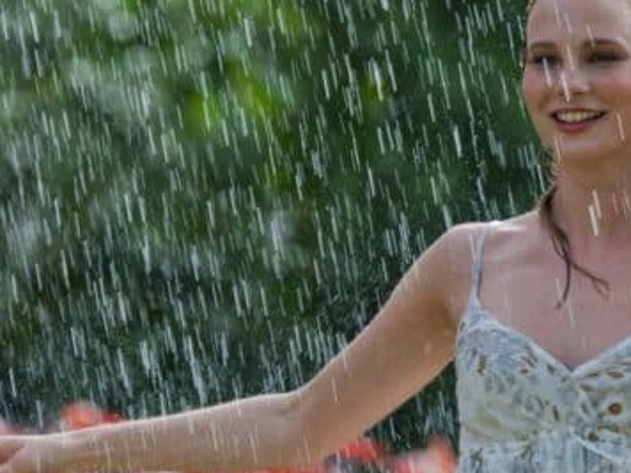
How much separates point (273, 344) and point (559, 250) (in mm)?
9387

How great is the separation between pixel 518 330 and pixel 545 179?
8.62 m

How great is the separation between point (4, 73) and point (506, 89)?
6.22ft

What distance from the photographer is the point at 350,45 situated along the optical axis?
15601mm

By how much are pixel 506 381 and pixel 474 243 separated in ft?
1.60

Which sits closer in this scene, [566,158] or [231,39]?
[566,158]

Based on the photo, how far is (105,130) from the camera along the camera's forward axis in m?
15.8

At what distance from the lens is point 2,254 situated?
15.9m

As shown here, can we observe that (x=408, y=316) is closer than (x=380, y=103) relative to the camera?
Yes

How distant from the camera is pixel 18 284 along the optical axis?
16.1 meters

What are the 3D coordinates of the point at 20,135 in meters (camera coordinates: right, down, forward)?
(-1.00, -0.34, 15.71)

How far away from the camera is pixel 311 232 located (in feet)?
51.4

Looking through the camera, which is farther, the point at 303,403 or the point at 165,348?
the point at 165,348

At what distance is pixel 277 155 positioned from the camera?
1561cm

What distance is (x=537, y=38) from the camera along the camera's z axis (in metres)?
6.18

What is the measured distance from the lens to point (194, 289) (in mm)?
15875

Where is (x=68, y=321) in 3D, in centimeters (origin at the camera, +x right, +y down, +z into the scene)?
(-86, 30, 1617)

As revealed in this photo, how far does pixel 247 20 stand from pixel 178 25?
9.5 inches

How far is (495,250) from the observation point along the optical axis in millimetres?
6445

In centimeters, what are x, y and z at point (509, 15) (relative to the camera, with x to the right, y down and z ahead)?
(64, -73, 1514)

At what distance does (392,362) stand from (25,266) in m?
9.47
